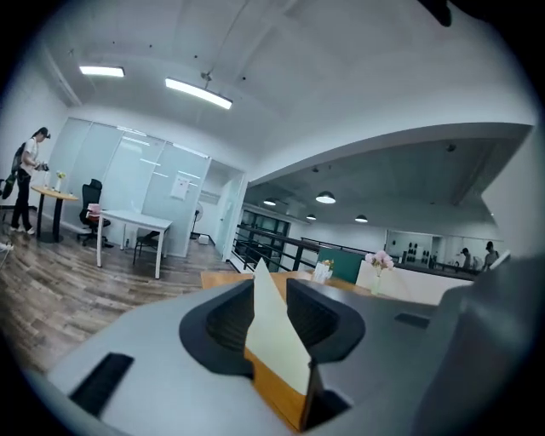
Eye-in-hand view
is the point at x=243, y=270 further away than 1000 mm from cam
Yes
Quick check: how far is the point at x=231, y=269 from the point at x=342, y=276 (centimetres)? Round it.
About 238 cm.
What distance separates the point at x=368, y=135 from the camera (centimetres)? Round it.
Somewhere near 100 cm.
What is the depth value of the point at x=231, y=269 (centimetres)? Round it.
The point at x=231, y=269 sits about 267 cm away.
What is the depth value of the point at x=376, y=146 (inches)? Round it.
That's 41 in.
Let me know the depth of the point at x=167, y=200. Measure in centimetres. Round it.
Close to 226 cm.
